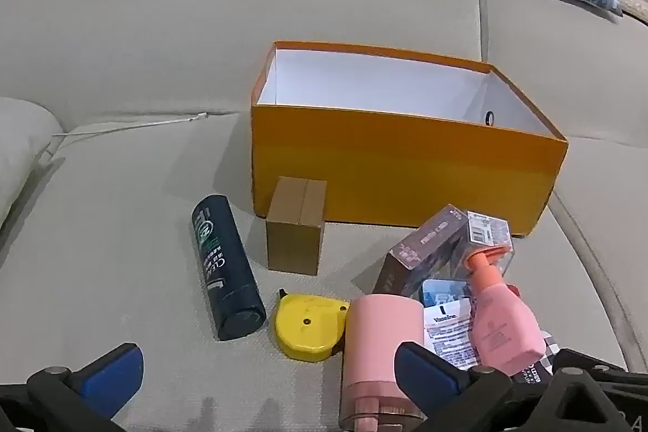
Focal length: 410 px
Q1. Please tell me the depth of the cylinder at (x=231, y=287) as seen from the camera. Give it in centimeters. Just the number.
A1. 31.6

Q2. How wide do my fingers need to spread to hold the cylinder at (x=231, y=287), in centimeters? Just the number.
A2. 4.0

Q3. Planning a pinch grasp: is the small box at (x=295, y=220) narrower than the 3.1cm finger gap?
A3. no

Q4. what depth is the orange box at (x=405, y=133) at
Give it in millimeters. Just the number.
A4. 305

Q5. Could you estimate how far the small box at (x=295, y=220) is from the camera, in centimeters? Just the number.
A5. 32.5

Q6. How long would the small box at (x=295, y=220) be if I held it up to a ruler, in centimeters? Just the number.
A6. 8.1

